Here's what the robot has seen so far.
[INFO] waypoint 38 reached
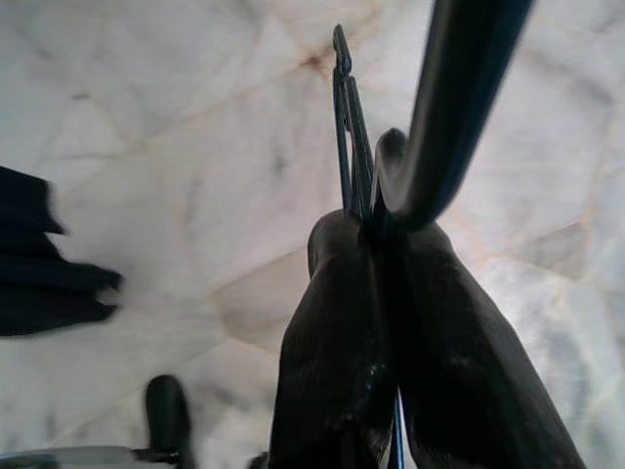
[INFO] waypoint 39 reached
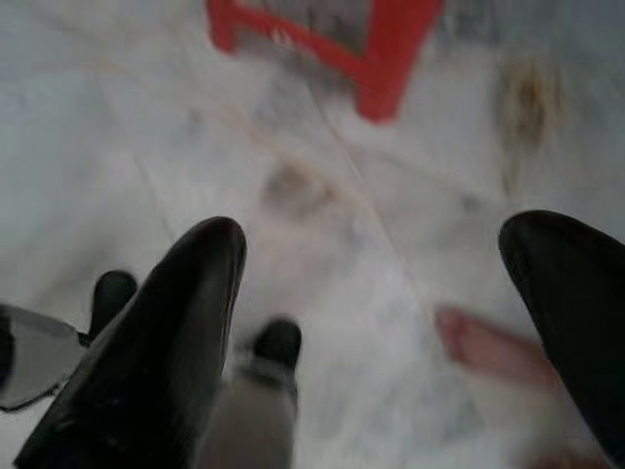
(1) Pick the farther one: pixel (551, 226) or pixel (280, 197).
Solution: pixel (280, 197)
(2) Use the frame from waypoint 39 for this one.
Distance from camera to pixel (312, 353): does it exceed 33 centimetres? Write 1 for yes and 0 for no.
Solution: 1
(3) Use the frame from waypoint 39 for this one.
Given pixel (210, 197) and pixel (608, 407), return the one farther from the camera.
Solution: pixel (210, 197)
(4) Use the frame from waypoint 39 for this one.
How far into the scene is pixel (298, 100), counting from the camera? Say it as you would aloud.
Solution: sixty-seven centimetres
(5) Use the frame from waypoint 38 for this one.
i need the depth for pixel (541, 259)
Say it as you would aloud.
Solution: sixty-six centimetres
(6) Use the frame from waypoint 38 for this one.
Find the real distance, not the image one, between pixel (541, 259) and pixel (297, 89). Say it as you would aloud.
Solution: fifty-three centimetres
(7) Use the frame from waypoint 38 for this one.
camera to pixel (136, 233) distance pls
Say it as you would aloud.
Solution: seventy-four centimetres
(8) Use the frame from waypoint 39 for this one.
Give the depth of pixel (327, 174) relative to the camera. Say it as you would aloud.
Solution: sixty-six centimetres
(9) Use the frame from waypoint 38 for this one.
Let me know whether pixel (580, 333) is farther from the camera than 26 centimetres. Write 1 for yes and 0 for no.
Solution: 1
